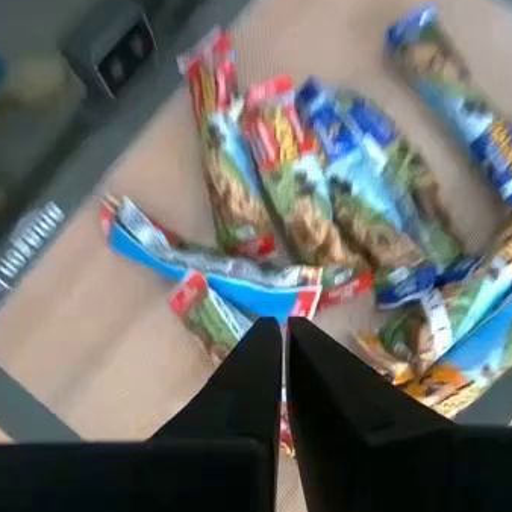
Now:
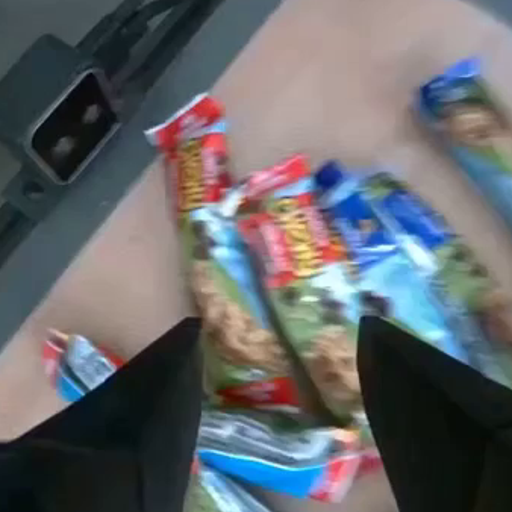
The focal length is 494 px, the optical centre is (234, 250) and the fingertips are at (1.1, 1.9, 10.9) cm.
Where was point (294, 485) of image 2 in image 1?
[273, 307]
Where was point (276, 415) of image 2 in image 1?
[263, 259]
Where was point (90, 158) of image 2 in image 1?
[134, 79]
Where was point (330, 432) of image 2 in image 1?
[300, 268]
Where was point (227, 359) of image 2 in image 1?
[230, 221]
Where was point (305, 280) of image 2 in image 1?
[287, 166]
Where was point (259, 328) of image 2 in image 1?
[253, 199]
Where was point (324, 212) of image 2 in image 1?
[304, 119]
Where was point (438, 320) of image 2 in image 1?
[386, 199]
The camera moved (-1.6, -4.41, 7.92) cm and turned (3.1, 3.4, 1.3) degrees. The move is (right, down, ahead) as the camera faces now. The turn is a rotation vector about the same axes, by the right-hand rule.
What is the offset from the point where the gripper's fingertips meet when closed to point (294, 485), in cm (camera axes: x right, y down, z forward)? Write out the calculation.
In image 1: (273, 307)
Lens distortion: small
With the camera's turn undone = (273, 307) rotated by (-3.1, -3.4, -1.3) degrees = (245, 333)
Parallax in y = 333 - 485 = -152 px
Pixels from centre = 333 - 250 = 83 px
Depth = (focal length · move down - pixels from centre · move ahead) / parallax = (494 · (-4.41) - 83 · 7.92) / (-152) = (-2178.54 - 657.36) / (-152) = -2835.9 / (-152) = 18.7 cm
Right of the camera = (x - centre x) · depth / focal length = (294 - 234) · 18.7 / 494 = 2.3 cm
Down from the camera = (y - centre y) · depth / focal length = (485 - 250) · 18.7 / 494 = 8.9 cm
Offset = (right, down, depth) - fingertips = (2.3, 8.9, 18.7) - (1.1, 1.9, 10.9) = (1.2, 7.0, 7.8) cm
Would the fingertips close on that exact spot? no
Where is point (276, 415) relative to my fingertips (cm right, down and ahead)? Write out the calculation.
In image 1: (263, 259)
Lens distortion: small
With the camera's turn undone = (263, 259) rotated by (-3.1, -3.4, -1.3) degrees = (234, 285)
Parallax in y = 285 - 415 = -130 px
Pixels from centre = 285 - 250 = 35 px
Depth = (focal length · move down - pixels from centre · move ahead) / parallax = (494 · (-4.41) - 35 · 7.92) / (-130) = (-2178.54 - 277.2) / (-130) = -2455.74 / (-130) = 18.9 cm
Right of the camera = (x - centre x) · depth / focal length = (276 - 234) · 18.9 / 494 = 1.6 cm
Down from the camera = (y - centre y) · depth / focal length = (415 - 250) · 18.9 / 494 = 6.3 cm
Offset = (right, down, depth) - fingertips = (1.6, 6.3, 18.9) - (1.1, 1.9, 10.9) = (0.5, 4.4, 8.0) cm
Would the fingertips close on that exact spot? no
